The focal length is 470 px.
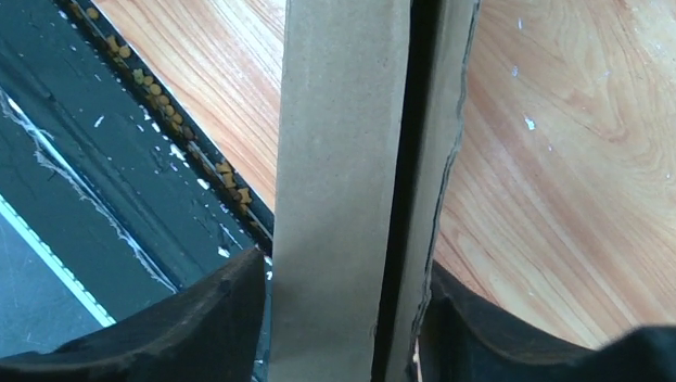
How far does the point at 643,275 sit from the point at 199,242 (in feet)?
0.808

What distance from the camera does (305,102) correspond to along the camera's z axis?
10.9 centimetres

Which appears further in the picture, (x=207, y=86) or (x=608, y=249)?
(x=207, y=86)

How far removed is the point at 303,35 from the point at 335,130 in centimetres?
2.2

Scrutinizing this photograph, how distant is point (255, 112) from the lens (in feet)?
0.833

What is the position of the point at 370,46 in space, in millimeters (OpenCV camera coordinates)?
(7, -32, 104)

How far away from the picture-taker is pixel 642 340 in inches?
1.37

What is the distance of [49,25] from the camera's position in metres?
0.269

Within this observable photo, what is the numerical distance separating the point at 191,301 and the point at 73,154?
0.750ft

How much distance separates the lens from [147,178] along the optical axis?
279 millimetres

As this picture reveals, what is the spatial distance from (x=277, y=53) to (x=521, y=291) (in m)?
0.180

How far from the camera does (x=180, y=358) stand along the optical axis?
0.275 feet

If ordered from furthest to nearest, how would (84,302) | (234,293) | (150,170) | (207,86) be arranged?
1. (84,302)
2. (150,170)
3. (207,86)
4. (234,293)

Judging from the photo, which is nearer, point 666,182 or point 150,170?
point 666,182

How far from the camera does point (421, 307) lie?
0.108 metres

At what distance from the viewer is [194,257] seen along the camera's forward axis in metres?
0.286

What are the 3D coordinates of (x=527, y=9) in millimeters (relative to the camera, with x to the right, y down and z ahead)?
(88, -84, 212)

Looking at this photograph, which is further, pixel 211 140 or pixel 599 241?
pixel 211 140

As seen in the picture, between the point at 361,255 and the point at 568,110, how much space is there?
0.155 metres

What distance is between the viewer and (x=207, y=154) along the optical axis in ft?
0.891

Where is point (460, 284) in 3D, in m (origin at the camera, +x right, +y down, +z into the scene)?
(0.029, 0.022, 0.108)

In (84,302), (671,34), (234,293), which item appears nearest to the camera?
(234,293)
